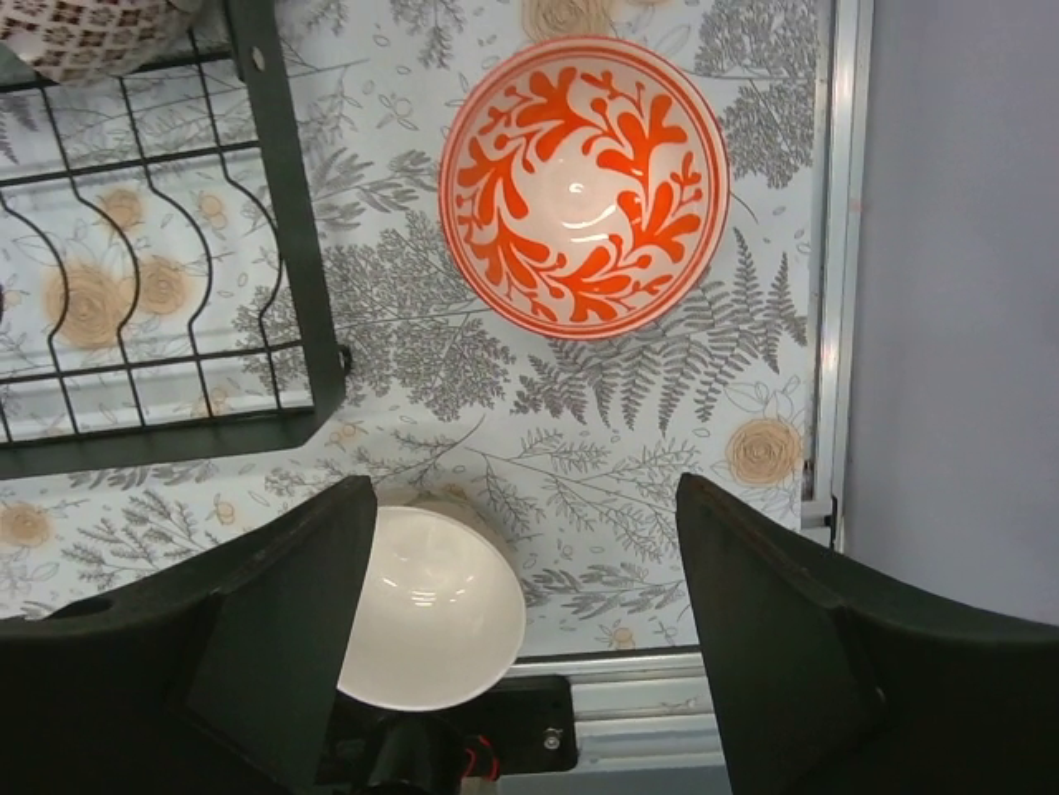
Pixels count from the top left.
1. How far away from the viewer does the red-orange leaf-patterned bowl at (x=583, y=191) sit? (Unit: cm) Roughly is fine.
30cm
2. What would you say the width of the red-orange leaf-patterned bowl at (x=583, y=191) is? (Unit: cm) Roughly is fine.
11cm
